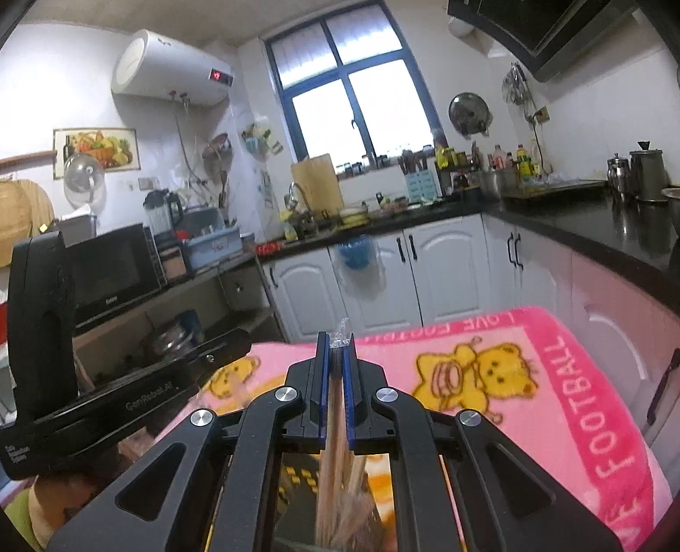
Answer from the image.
Measured from the camera, the dark slotted basket at (293, 483) is 18.8cm away.
Judging by eye, pixel (371, 91) is 169.2cm from the camera.
The photo places pixel (355, 335) at a depth of 157.5cm.
